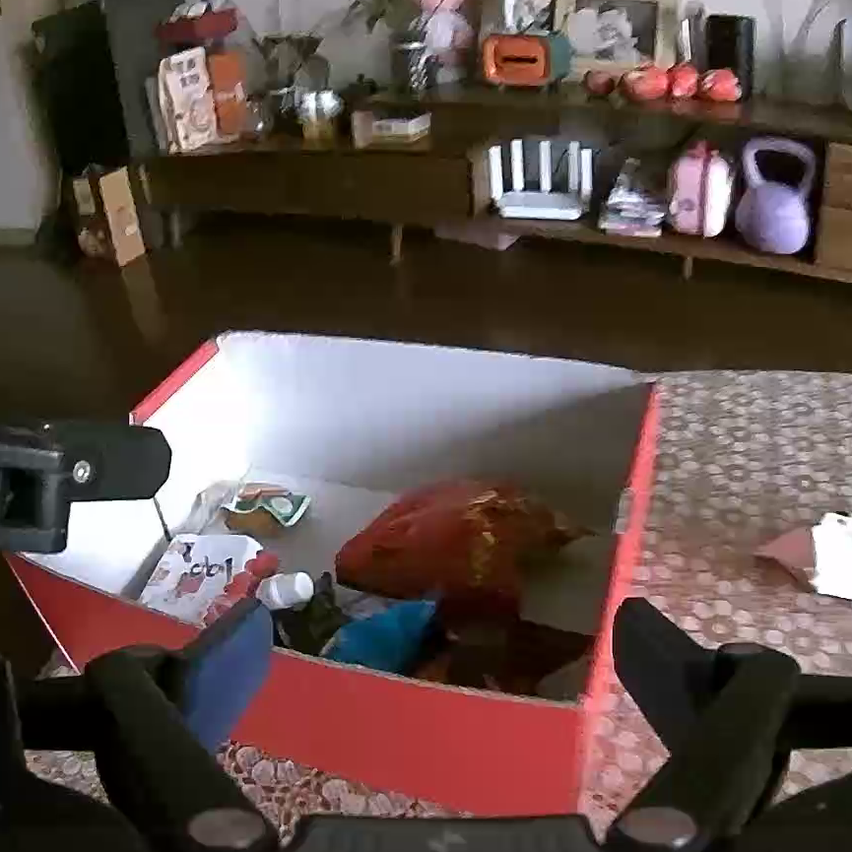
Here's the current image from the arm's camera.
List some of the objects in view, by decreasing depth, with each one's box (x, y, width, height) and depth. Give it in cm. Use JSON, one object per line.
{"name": "white router", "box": [488, 139, 106, 82], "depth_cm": 185.3}
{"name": "orange radio", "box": [482, 33, 89, 54], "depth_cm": 163.4}
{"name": "purple kettlebell", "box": [735, 137, 82, 118], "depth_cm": 149.7}
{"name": "red and white box", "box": [10, 333, 647, 483], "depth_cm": 46.9}
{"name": "white and red package", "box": [140, 534, 140, 96], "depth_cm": 38.7}
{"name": "red snack bag", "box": [336, 481, 249, 124], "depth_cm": 37.0}

